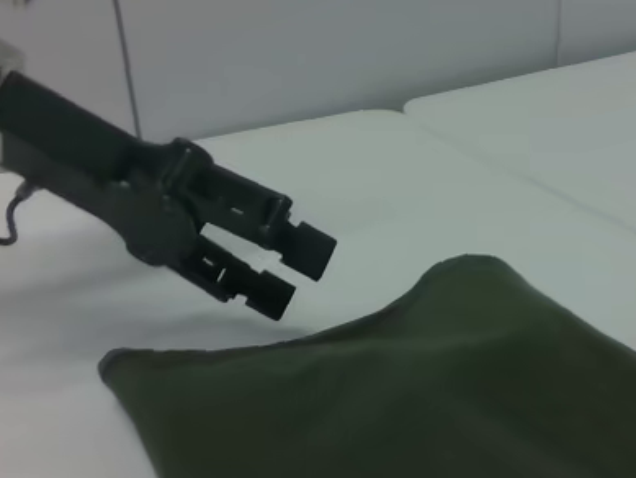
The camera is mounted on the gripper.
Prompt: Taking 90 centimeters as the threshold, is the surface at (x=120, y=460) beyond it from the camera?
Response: no

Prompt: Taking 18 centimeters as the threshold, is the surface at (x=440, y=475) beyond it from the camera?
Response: yes

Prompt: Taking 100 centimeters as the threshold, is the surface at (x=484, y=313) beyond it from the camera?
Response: no

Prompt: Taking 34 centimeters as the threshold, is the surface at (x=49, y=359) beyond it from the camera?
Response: yes

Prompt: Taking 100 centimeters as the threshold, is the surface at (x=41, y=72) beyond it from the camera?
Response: no

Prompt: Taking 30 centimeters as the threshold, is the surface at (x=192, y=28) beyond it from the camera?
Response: yes

